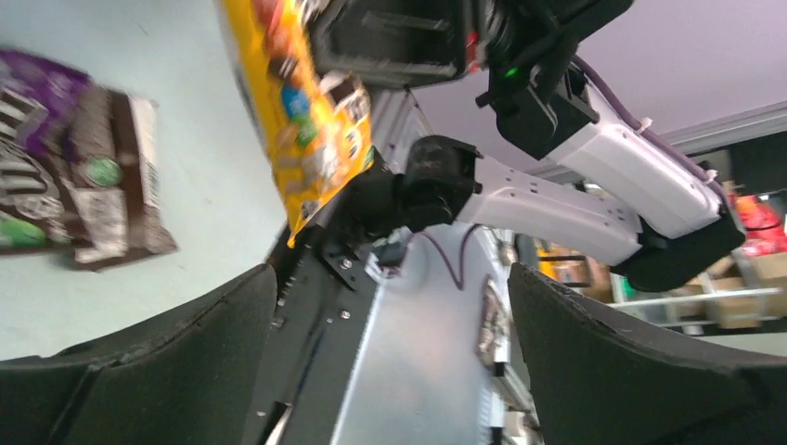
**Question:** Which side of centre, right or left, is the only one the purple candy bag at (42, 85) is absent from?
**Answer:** right

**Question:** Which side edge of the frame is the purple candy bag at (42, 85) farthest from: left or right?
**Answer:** right

